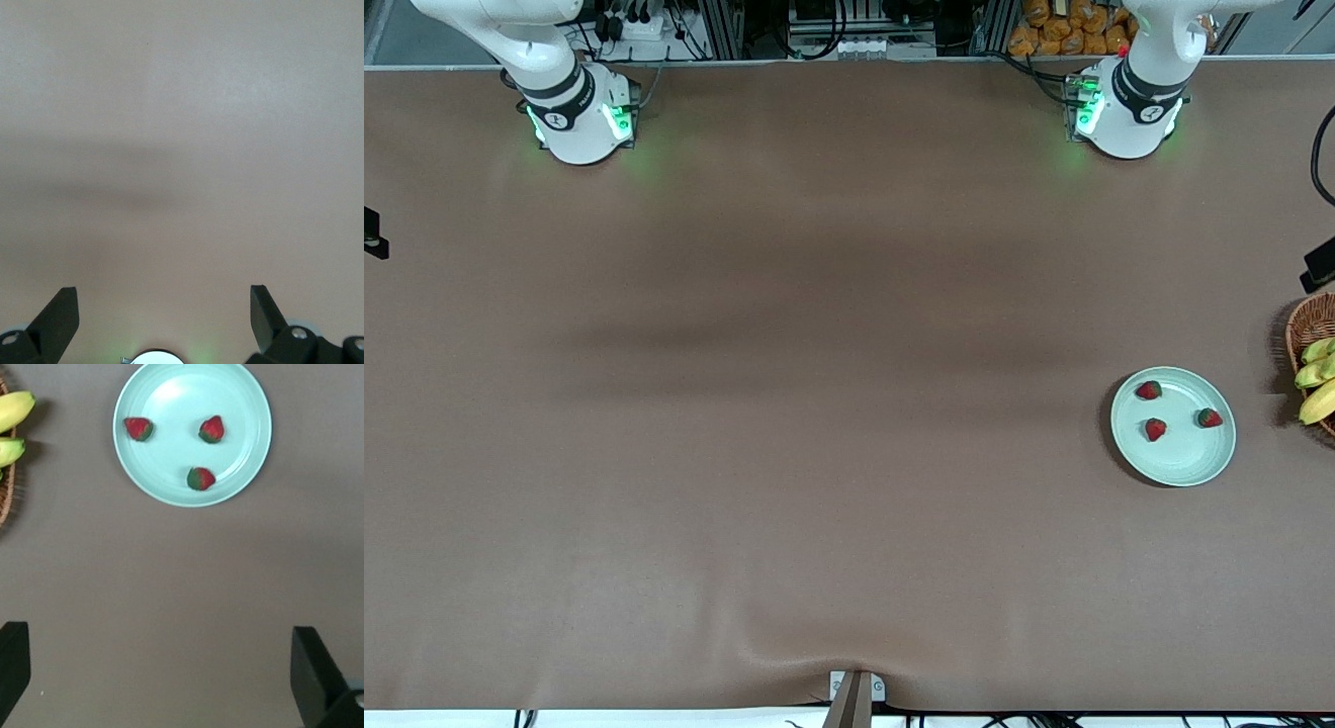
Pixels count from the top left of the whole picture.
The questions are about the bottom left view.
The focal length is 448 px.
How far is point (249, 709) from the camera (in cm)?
66.0
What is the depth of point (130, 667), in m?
0.65
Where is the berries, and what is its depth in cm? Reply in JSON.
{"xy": [137, 430], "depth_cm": 56.2}
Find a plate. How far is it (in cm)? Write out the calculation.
Location: (161, 387)
Opposite edges: (112, 428), (272, 428)
Size in the image = 272 - 112 = 160 px
True size ≈ 20.2 cm
Depth = focal length · true size / size in the image = 448 · 20.2 / 160 = 56.6 cm
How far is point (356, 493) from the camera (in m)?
0.60
